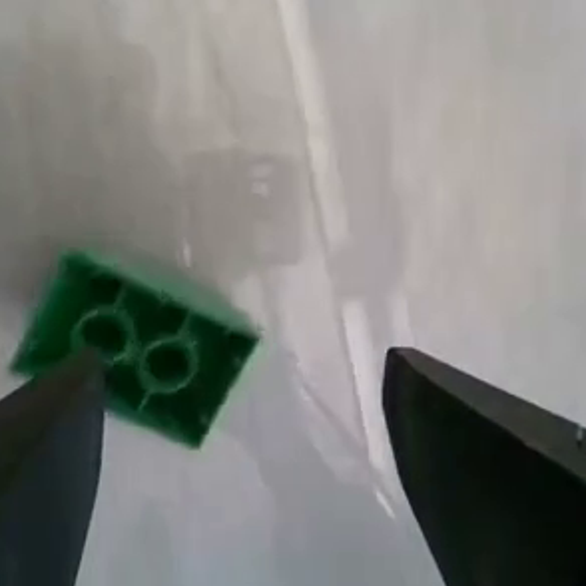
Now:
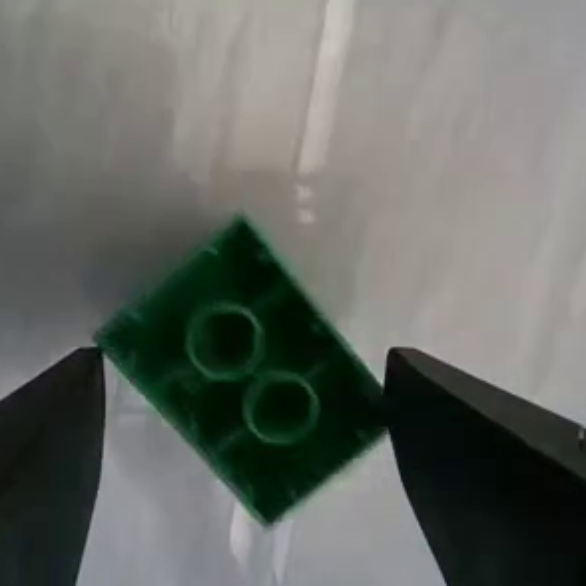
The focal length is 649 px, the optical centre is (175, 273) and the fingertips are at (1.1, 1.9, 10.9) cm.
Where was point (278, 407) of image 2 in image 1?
[168, 365]
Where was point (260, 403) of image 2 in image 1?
[150, 369]
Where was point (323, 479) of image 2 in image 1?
[218, 406]
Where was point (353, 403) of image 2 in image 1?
[223, 340]
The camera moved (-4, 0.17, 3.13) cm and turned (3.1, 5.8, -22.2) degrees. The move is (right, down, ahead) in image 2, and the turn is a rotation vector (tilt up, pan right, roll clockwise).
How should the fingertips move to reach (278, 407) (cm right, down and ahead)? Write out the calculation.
In image 1: (168, 365)
Lens distortion: small
With the camera's turn undone = (168, 365) rotated by (-3.1, -5.8, 22.2) degrees = (61, 379)
Disparity in x = 61 - 278 = -217 px
Pixels from centre = 61 - 175 = -114 px
Depth = (focal length * move right - pixels from centre * move ahead) / disparity = (649 * (-4) - (-114) * 3.13) / (-217) = (-2596 - (-356.82)) / (-217) = -2239.18 / (-217) = 10.3 cm
Right of the camera = (x - centre x) * depth / focal length = (278 - 175) * 10.3 / 649 = 1.6 cm
Down from the camera = (y - centre y) * depth / focal length = (407 - 273) * 10.3 / 649 = 2.1 cm
From the fingertips = (right, down, depth) - fingertips = (1.6, 2.1, 10.3) - (1.1, 1.9, 10.9) = (0.5, 0.2, -0.6) cm
Between the fingers? yes
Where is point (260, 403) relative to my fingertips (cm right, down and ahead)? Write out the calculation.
In image 1: (150, 369)
Lens distortion: small
With the camera's turn undone = (150, 369) rotated by (-3.1, -5.8, 22.2) degrees = (43, 376)
Disparity in x = 43 - 260 = -217 px
Pixels from centre = 43 - 175 = -132 px
Depth = (focal length * move right - pixels from centre * move ahead) / disparity = (649 * (-4) - (-132) * 3.13) / (-217) = (-2596 - (-413.16)) / (-217) = -2182.84 / (-217) = 10.1 cm
Right of the camera = (x - centre x) * depth / focal length = (260 - 175) * 10.1 / 649 = 1.3 cm
Down from the camera = (y - centre y) * depth / focal length = (403 - 273) * 10.1 / 649 = 2.0 cm
From the fingertips = (right, down, depth) - fingertips = (1.3, 2.0, 10.1) - (1.1, 1.9, 10.9) = (0.2, 0.1, -0.8) cm
Between the fingers? yes
